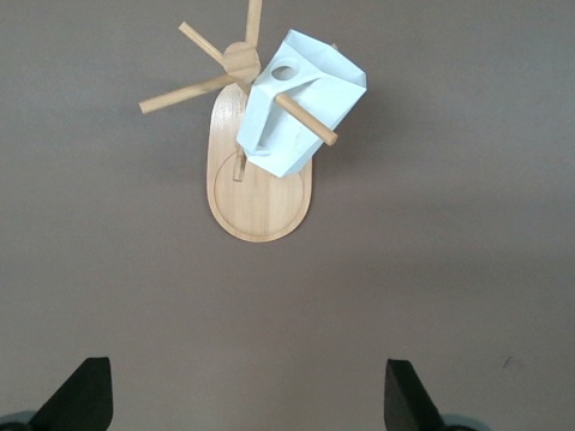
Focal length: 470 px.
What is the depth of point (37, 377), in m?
0.664
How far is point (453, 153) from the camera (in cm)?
61.0
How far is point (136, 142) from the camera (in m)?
0.614
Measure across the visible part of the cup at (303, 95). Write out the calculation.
True size ≈ 11.9 cm
Endpoints: (259, 165), (334, 48)
Apparent size = √((334 - 259)² + (165 - 48)²) = 139 px
